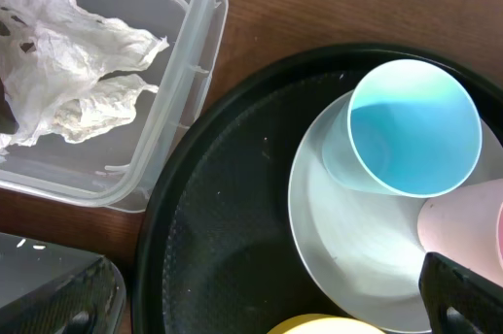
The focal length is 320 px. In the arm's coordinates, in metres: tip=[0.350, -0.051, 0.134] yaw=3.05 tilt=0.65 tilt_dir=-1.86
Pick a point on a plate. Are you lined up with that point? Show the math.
Plate: pixel (361, 251)
Where the gripper would land if lowered straight down: (240, 240)
Offset right in the picture ≈ 0.093 m
Offset up in the picture ≈ -0.009 m
Picture right, in the arm's axes = (cos(yaw), sin(yaw)) = (cos(3.05), sin(3.05)) = (-0.996, 0.091)
Picture up, in the arm's axes = (-sin(yaw), cos(yaw)) = (-0.091, -0.996)
Move = offset right * picture right + offset up * picture up = 0.093 * (-0.996, 0.091) + (-0.009) * (-0.091, -0.996) = (-0.092, 0.017) m
New position = tip + move = (0.350, -0.051) + (-0.092, 0.017) = (0.258, -0.034) m
Distance to move = sqrt((-0.092)^2 + 0.017^2) = 0.094 m
Lined up (within 0.02 m)? 0.094 >= 0.02, so no
